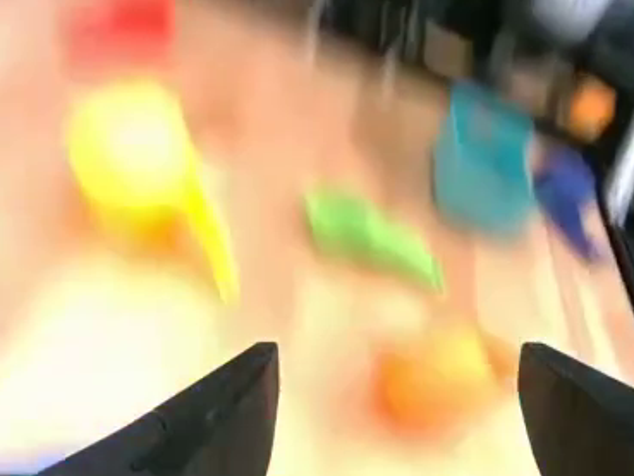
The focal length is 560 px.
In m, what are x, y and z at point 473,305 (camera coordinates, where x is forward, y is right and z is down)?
(0.451, 0.129, 0.055)

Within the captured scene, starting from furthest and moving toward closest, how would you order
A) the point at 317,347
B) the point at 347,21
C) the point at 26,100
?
1. the point at 347,21
2. the point at 26,100
3. the point at 317,347

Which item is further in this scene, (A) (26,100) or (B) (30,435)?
(A) (26,100)

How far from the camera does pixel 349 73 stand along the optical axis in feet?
2.162

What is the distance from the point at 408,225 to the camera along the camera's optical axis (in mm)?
492

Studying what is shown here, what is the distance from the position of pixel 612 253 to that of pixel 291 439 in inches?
18.29

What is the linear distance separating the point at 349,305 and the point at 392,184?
0.560 ft

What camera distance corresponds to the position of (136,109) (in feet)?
1.098

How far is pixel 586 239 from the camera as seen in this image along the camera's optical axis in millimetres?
590

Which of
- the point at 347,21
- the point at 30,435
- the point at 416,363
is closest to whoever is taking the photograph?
the point at 30,435

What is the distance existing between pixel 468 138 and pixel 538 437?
535 mm

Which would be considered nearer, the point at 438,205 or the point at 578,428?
the point at 578,428

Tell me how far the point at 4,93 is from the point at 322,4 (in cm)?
41.5

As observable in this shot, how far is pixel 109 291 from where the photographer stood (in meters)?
0.332

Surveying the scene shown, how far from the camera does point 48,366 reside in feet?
0.939

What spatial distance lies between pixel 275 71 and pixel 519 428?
0.421 metres

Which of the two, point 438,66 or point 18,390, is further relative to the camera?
point 438,66

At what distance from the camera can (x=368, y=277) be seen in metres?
0.425

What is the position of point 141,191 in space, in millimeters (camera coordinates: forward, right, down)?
(343, -105, -28)

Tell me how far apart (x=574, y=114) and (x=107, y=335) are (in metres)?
0.712

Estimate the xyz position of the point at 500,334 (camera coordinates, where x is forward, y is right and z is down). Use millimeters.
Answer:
(437, 148, 77)

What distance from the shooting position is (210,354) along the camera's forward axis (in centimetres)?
32.7

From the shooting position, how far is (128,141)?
0.330 meters
